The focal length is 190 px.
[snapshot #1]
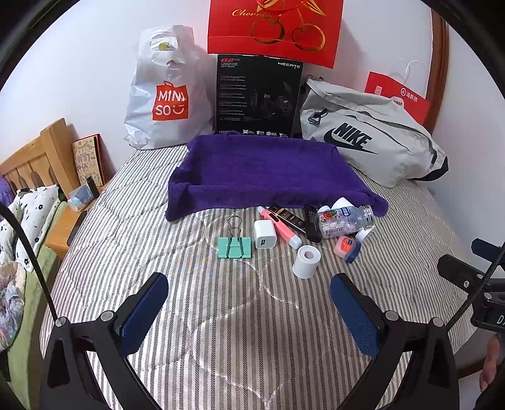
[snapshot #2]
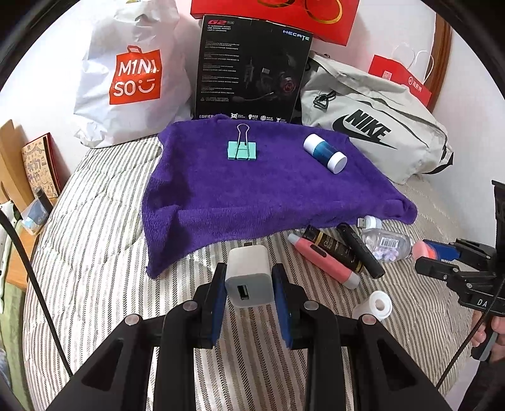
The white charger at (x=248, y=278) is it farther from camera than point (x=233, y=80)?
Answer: no
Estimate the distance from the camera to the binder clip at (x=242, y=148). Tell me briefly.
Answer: 272 mm from the camera.
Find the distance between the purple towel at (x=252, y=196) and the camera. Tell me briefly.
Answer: 230 mm from the camera.
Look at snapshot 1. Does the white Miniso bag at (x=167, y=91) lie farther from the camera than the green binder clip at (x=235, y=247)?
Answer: yes
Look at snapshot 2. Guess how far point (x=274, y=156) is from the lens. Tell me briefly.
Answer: Approximately 297 mm.
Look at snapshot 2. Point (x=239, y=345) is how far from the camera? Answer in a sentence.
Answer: It's roughly 128 mm from the lens.
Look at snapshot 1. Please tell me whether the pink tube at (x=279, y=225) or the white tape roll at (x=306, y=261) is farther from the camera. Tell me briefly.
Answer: Farther: the pink tube
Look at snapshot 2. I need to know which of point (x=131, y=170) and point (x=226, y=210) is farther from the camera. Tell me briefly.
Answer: Point (x=131, y=170), I'd say.
